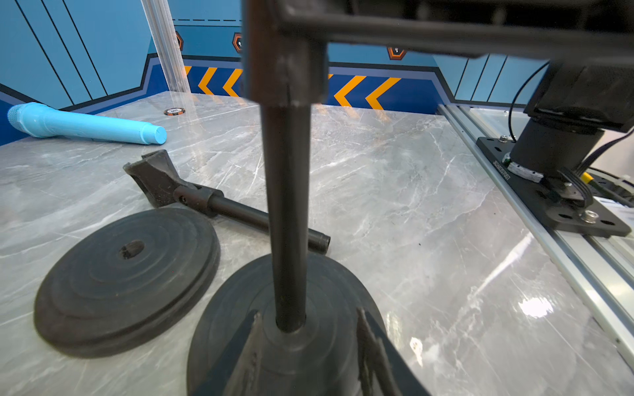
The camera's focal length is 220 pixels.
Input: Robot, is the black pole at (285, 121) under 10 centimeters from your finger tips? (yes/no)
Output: Yes.
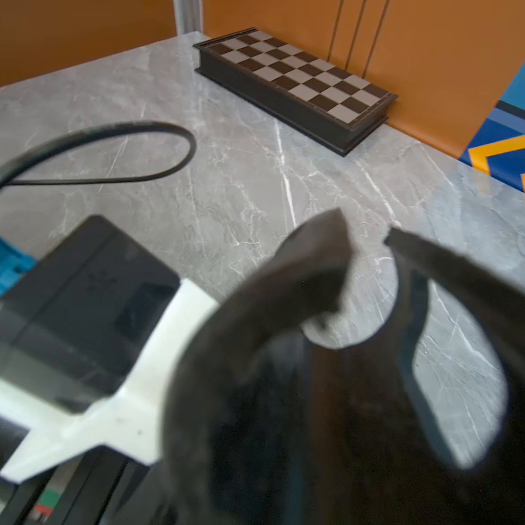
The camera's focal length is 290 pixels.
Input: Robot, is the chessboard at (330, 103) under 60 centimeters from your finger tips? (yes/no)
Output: Yes.
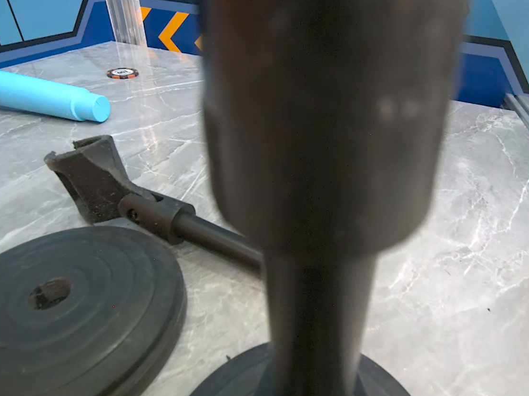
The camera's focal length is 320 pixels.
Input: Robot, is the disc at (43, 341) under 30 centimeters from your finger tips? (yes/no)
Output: Yes.
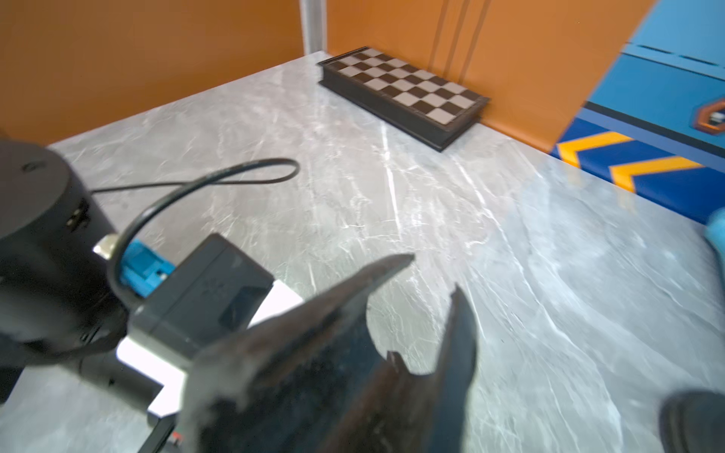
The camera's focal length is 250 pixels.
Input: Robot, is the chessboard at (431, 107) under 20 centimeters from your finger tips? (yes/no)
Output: No.
